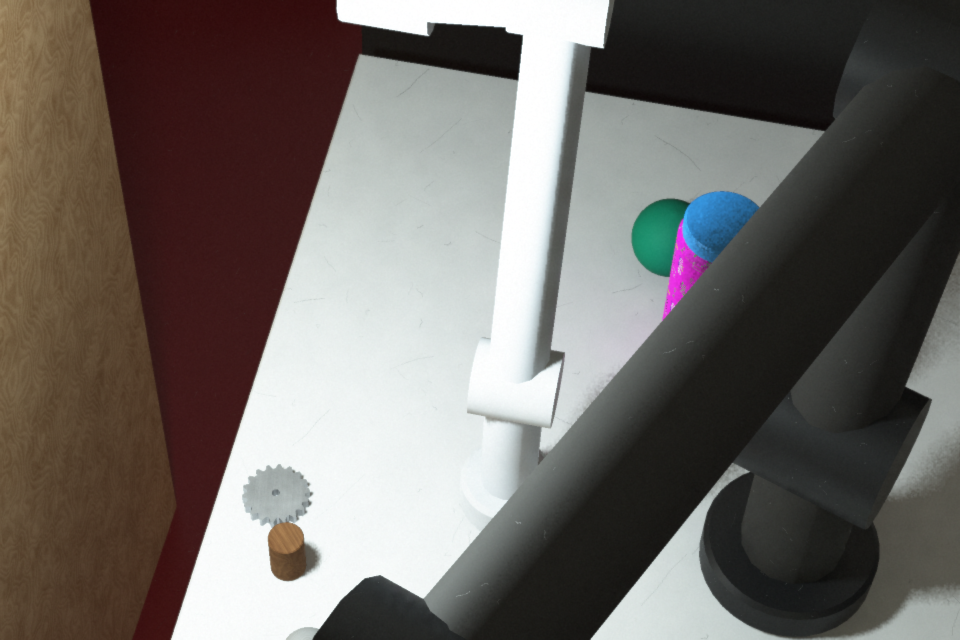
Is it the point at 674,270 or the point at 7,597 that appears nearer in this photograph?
the point at 674,270

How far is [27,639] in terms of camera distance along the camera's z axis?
206.6cm

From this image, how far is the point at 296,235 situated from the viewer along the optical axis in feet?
9.553

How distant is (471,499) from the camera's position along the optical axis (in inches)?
60.92

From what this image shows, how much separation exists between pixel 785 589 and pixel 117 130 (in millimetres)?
1766

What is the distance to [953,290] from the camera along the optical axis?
1.725 m

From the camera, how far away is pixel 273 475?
158.2cm

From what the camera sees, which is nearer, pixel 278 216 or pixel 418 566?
pixel 418 566

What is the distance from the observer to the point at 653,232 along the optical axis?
1.678 metres

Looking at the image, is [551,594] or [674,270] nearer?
[551,594]

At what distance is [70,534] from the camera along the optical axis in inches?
84.92

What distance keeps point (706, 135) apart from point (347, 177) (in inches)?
12.87

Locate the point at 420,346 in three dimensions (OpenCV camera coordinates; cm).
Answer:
(-4.9, 2.2, 167.2)

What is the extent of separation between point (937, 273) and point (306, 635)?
0.527 meters

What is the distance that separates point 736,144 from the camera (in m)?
1.816

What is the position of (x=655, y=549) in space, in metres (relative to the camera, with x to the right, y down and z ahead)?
(0.090, 0.118, 1.034)

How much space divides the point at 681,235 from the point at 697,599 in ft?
0.925
